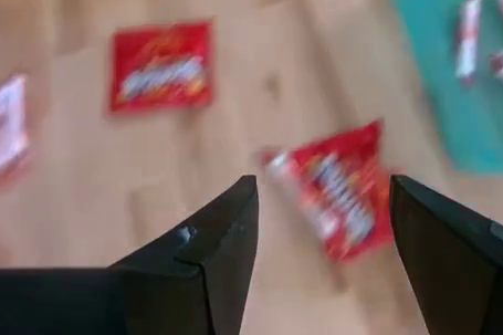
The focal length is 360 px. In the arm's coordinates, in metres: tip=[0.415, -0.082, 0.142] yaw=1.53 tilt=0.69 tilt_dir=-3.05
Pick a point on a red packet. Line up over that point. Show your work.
Red packet: at (332, 200)
Going straight down, the gripper lands at: (336, 227)
Gap right in the picture: about -0.003 m
Gap up in the picture: about 0.018 m
Picture right, in the arm's axes = (cos(yaw), sin(yaw)) = (cos(1.53), sin(1.53)) = (0.041, 0.999)
Picture up, in the arm's axes = (-sin(yaw), cos(yaw)) = (-0.999, 0.041)
Move = gap right * picture right + gap up * picture up = -0.003 * (0.041, 0.999) + 0.018 * (-0.999, 0.041) = (-0.018, -0.002) m
New position = tip + move = (0.415, -0.082) + (-0.018, -0.002) = (0.397, -0.084) m
Length of the move = sqrt((-0.018)^2 + (-0.002)^2) = 0.018 m
Lined up already (within 0.02 m)? 0.018 < 0.02, so yes
